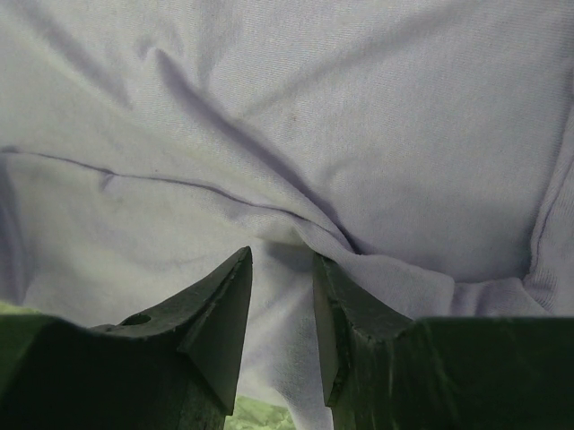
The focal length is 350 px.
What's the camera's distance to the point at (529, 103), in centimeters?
10.6 cm
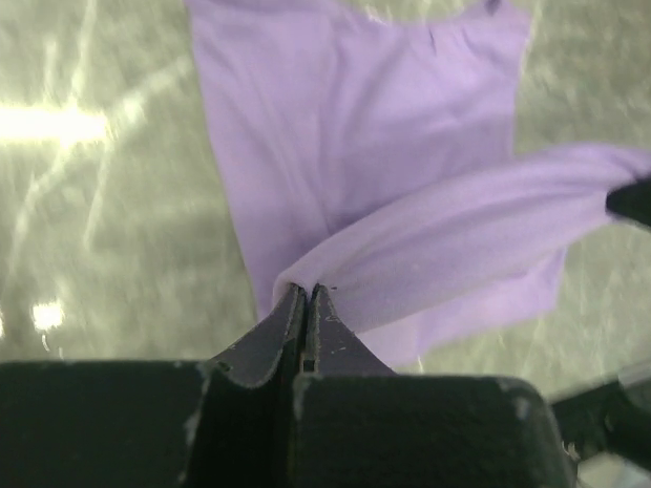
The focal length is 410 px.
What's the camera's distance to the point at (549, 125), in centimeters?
35.6 cm
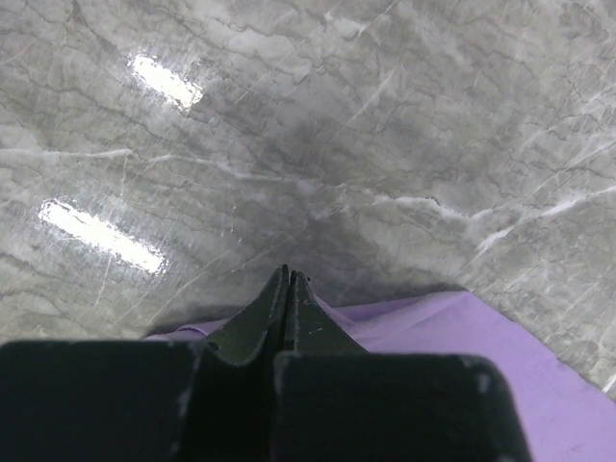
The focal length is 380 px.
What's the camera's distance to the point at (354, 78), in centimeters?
15.5 cm
